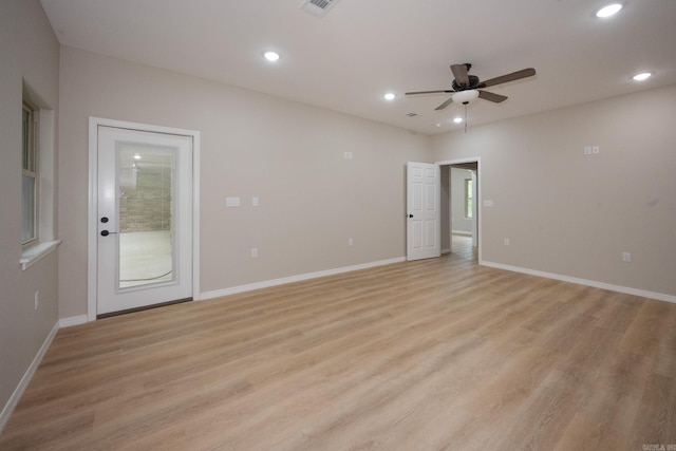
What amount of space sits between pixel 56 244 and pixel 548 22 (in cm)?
500

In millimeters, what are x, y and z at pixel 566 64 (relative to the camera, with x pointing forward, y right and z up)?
(3352, 2643, 1856)

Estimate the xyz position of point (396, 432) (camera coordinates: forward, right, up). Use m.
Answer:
(1.60, 0.32, -1.14)

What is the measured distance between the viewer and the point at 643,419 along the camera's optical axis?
5.62 feet

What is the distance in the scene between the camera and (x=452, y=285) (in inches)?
175

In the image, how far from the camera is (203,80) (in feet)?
12.4

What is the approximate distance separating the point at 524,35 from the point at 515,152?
9.95 ft

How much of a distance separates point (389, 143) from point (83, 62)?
4.76 m

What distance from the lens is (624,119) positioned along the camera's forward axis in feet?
13.8

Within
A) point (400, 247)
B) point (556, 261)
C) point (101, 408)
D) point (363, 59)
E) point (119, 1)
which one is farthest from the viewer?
point (400, 247)

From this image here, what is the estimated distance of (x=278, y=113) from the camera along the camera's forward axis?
441 centimetres

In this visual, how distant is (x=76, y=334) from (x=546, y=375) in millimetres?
4154

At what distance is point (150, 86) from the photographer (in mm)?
3428

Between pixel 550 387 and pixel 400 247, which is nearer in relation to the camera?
pixel 550 387

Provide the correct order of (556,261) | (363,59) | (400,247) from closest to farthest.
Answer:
(363,59)
(556,261)
(400,247)

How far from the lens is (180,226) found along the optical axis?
3676 mm

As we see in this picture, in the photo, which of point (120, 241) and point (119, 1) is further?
point (120, 241)

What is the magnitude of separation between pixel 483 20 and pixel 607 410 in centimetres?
310

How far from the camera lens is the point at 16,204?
1.91 metres

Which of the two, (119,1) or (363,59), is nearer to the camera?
(119,1)

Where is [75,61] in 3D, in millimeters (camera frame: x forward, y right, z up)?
(3035, -2748, 1714)

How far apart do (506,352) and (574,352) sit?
1.91ft

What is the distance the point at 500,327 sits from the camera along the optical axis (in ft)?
9.65
